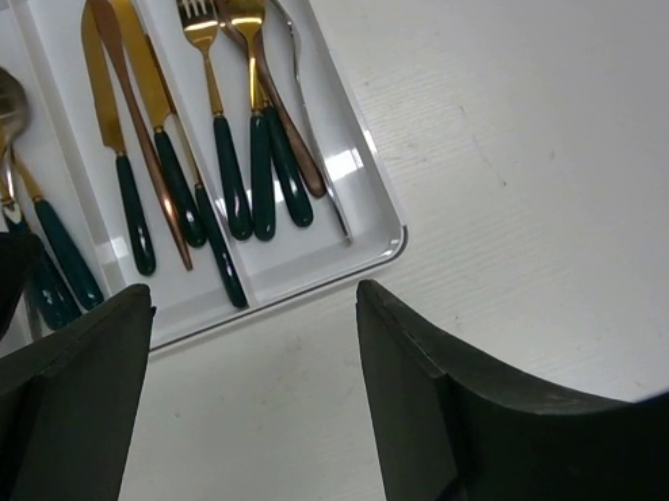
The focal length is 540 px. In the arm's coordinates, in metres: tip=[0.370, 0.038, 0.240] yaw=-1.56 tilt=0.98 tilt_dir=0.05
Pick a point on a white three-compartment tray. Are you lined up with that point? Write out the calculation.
White three-compartment tray: pixel (20, 27)
Spot straight below the gripper: (287, 287)
Offset right in the picture: about -0.180 m
Offset up in the picture: about 0.181 m
Picture right, in the arm's axes = (cos(yaw), sin(yaw)) = (cos(-1.56), sin(-1.56)) = (0.011, -1.000)
Picture up, in the arm's axes = (-sin(yaw), cos(yaw)) = (1.000, 0.011)
Move = offset right * picture right + offset up * picture up = -0.180 * (0.011, -1.000) + 0.181 * (1.000, 0.011) = (0.179, 0.182) m
Target = tip + move = (0.370, 0.038) + (0.179, 0.182) = (0.549, 0.220) m
Distance to move = sqrt(0.179^2 + 0.182^2) = 0.255 m
Lined up (within 0.02 m)? 0.255 >= 0.02, so no
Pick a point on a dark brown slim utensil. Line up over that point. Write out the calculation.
Dark brown slim utensil: pixel (102, 10)
Spot straight below the gripper: (287, 287)
Offset right in the picture: about -0.124 m
Offset up in the picture: about 0.192 m
Picture right, in the arm's axes = (cos(yaw), sin(yaw)) = (cos(-1.56), sin(-1.56)) = (0.011, -1.000)
Picture up, in the arm's axes = (-sin(yaw), cos(yaw)) = (1.000, 0.011)
Move = offset right * picture right + offset up * picture up = -0.124 * (0.011, -1.000) + 0.192 * (1.000, 0.011) = (0.191, 0.126) m
Target = tip + move = (0.370, 0.038) + (0.191, 0.126) = (0.561, 0.164) m
Distance to move = sqrt(0.191^2 + 0.126^2) = 0.229 m
Already lined up (within 0.02 m)? 0.229 >= 0.02, so no
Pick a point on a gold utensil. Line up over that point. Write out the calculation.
Gold utensil: pixel (198, 18)
Spot straight below the gripper: (287, 287)
Offset right in the picture: about -0.056 m
Offset up in the picture: about 0.182 m
Picture right, in the arm's axes = (cos(yaw), sin(yaw)) = (cos(-1.56), sin(-1.56)) = (0.011, -1.000)
Picture up, in the arm's axes = (-sin(yaw), cos(yaw)) = (1.000, 0.011)
Move = offset right * picture right + offset up * picture up = -0.056 * (0.011, -1.000) + 0.182 * (1.000, 0.011) = (0.181, 0.058) m
Target = tip + move = (0.370, 0.038) + (0.181, 0.058) = (0.551, 0.096) m
Distance to move = sqrt(0.181^2 + 0.058^2) = 0.190 m
Already lined up (within 0.02 m)? 0.190 >= 0.02, so no
